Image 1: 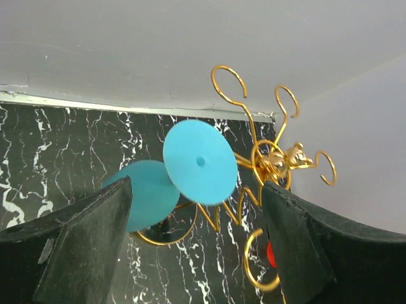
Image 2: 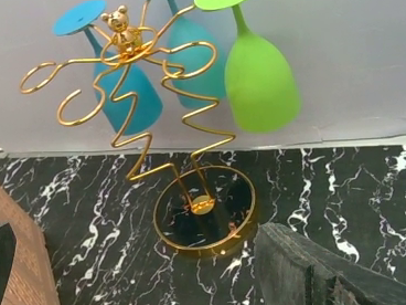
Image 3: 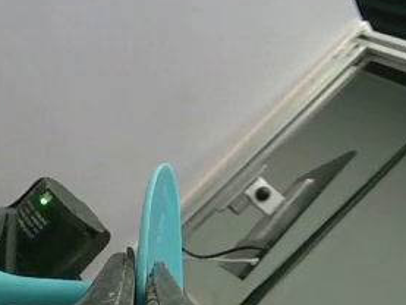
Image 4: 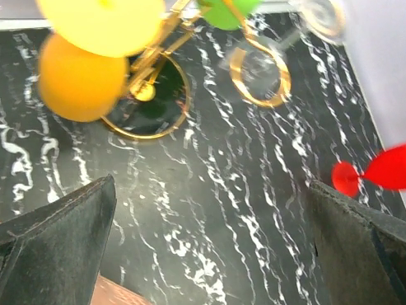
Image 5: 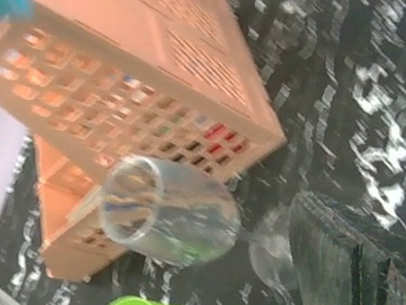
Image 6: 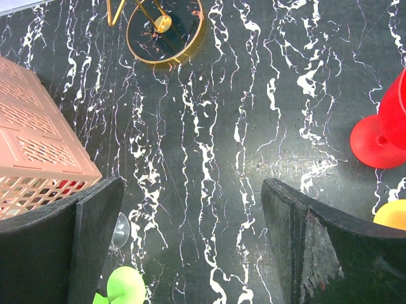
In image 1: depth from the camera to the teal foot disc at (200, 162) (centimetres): 21.0
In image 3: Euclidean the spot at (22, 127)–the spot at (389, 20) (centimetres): 295.3
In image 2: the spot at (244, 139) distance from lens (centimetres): 73.2
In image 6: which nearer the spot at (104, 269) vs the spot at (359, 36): spot at (359, 36)
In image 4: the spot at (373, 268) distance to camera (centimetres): 8.4
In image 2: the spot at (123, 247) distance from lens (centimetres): 65.7
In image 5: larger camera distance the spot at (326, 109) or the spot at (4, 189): spot at (4, 189)
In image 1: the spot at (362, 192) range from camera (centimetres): 65.9
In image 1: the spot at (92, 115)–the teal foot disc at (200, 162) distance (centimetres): 35.5
